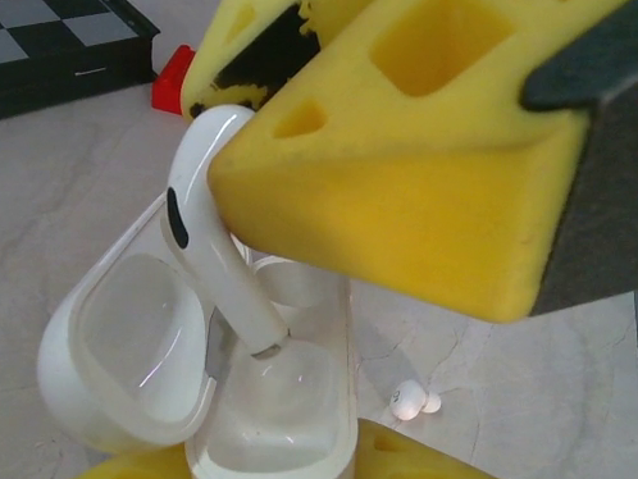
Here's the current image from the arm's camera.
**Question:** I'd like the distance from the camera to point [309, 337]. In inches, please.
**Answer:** Maybe 3.1 in.

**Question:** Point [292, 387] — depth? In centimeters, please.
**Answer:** It's 6.7 cm away.

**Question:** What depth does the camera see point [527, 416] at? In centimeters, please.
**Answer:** Looks like 27.8 cm.

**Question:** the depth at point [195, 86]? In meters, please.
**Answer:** Somewhere near 0.066 m.

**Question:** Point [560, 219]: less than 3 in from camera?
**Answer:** yes

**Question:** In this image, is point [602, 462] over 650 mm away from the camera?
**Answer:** no

